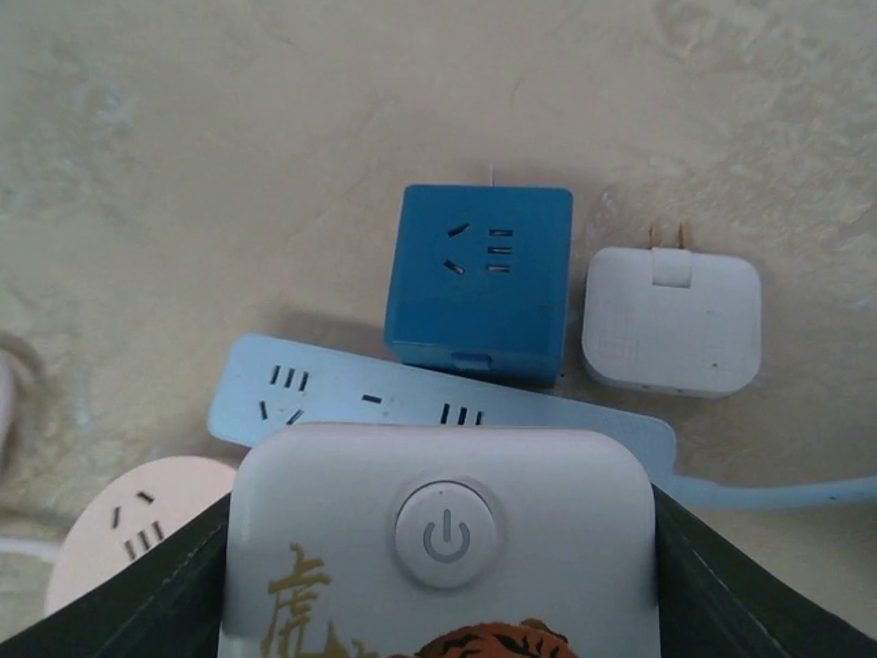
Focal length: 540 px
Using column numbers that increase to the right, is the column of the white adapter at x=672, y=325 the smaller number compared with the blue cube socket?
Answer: no
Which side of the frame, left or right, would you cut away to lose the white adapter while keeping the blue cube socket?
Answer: right
